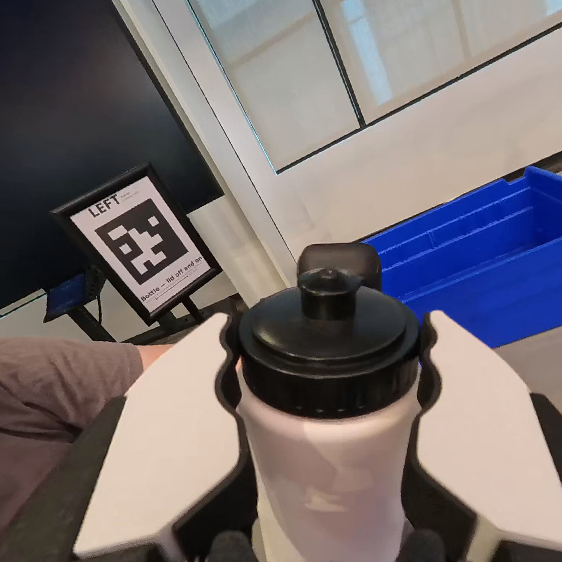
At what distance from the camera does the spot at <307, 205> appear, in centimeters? It's about 301.2 cm away.
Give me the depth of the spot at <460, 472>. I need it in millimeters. It's 63 mm away.
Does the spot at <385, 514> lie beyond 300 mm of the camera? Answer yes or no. no
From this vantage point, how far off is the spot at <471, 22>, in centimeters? 245.8 cm from the camera.
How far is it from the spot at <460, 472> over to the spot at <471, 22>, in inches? That's roughly 122.9 in.
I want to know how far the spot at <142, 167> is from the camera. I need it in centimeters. Roughly 99.6 cm from the viewpoint.
